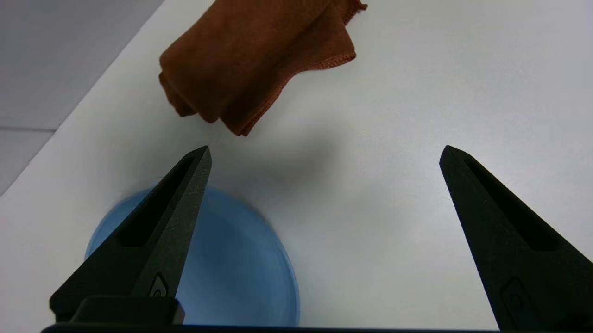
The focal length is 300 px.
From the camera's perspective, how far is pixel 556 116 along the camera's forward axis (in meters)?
0.228

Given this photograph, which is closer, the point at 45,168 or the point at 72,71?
the point at 72,71

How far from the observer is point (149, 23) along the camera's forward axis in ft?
0.927

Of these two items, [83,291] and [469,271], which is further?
[469,271]

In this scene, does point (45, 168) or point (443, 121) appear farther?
point (45, 168)

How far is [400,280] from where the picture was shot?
254mm

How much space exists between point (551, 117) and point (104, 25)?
370 mm

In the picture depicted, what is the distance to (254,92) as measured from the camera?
22.4 centimetres

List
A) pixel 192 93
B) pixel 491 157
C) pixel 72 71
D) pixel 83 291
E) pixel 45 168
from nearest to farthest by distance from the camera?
pixel 83 291
pixel 192 93
pixel 491 157
pixel 72 71
pixel 45 168

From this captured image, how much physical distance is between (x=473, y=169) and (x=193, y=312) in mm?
278

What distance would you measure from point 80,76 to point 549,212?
41.7 centimetres

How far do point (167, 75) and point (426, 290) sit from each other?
0.876 feet

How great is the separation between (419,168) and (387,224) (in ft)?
0.176

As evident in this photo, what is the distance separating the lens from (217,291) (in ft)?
0.913

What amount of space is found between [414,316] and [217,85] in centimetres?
24.6

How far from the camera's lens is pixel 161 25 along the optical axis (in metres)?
0.280

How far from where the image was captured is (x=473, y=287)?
244 millimetres

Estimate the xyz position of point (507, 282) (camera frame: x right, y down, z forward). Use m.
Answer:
(0.054, 0.029, 0.077)

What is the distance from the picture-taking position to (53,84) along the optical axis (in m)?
0.261

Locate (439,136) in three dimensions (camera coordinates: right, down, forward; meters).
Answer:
(0.114, -0.026, 0.243)

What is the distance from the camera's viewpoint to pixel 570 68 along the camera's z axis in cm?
22.5

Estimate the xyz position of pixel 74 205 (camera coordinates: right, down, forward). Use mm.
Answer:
(-232, 38, 307)

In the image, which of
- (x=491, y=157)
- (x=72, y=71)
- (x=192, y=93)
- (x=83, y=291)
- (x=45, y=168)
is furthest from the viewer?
(x=45, y=168)
